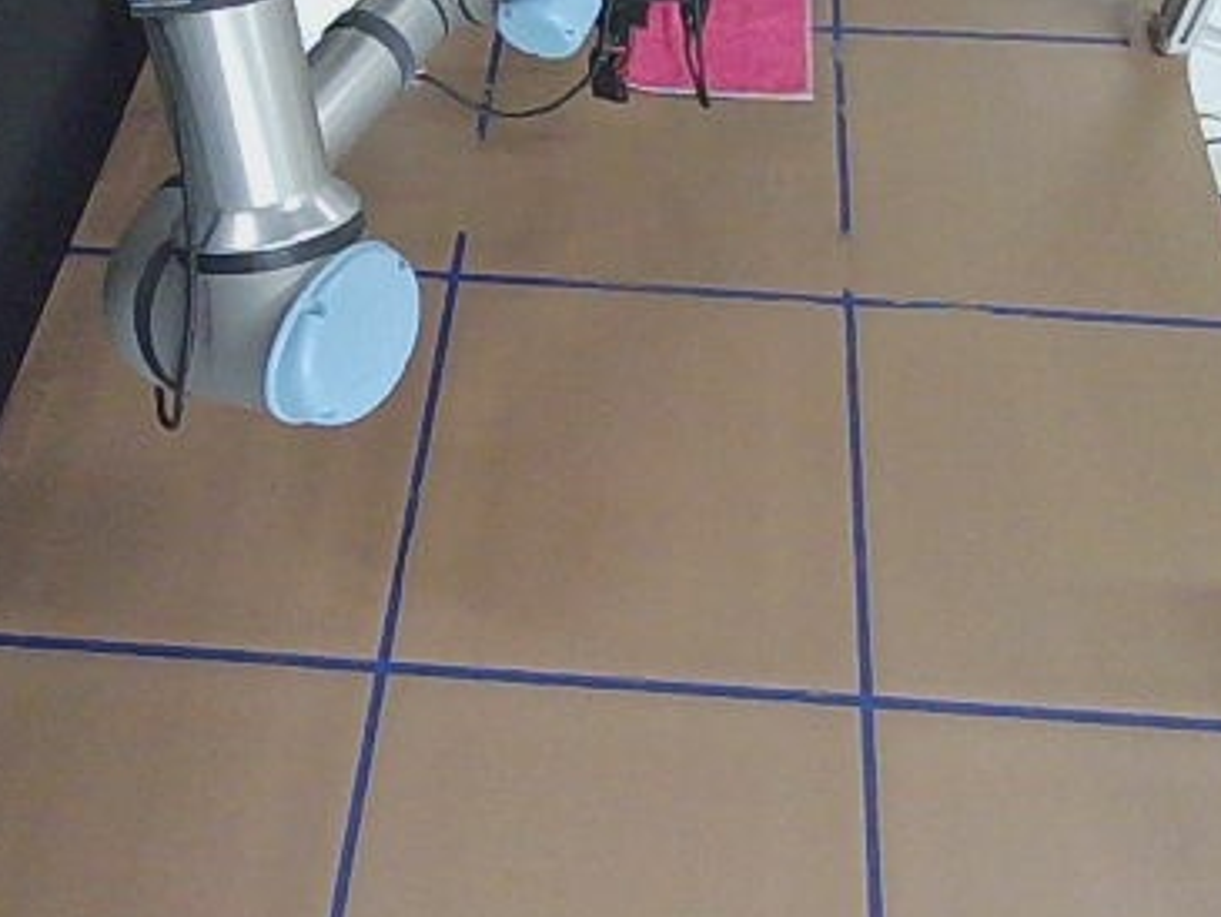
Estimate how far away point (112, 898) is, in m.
0.924
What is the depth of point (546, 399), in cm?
117.3
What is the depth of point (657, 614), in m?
1.051
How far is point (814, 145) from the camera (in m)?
1.357
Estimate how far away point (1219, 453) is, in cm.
114.0
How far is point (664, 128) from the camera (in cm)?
138.1
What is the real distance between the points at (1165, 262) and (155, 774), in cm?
105.8
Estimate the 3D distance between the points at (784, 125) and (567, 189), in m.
0.256
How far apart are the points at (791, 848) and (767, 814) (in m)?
0.029
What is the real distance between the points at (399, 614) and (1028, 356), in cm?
64.2
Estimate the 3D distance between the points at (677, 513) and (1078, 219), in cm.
55.1
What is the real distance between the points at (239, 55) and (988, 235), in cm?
84.8
